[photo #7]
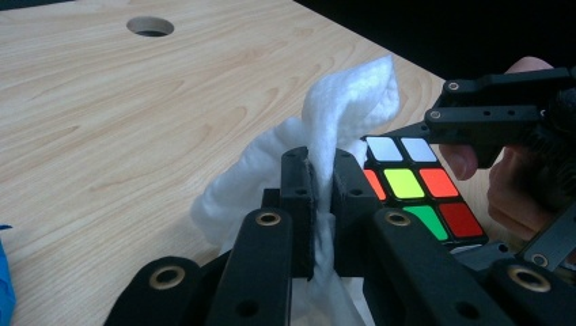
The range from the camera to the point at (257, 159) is 13.1 cm.
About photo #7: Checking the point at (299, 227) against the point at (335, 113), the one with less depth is the point at (299, 227).
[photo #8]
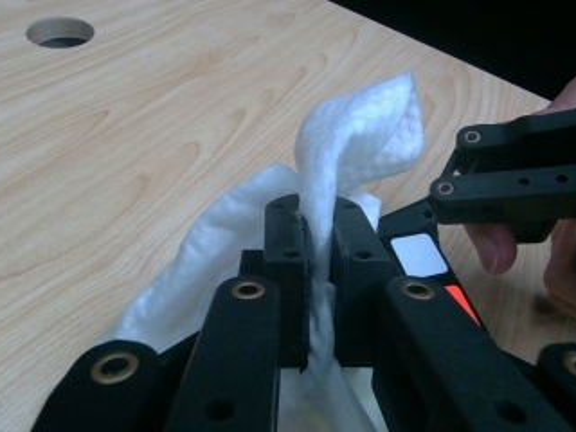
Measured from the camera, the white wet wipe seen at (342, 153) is 11.3 cm away.
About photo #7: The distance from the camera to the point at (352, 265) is 8.0 cm.
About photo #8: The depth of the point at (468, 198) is 14.4 cm.
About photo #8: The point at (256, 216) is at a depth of 12.5 cm.
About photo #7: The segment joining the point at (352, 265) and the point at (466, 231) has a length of 6.7 cm.
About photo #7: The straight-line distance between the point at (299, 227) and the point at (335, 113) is 4.5 cm.
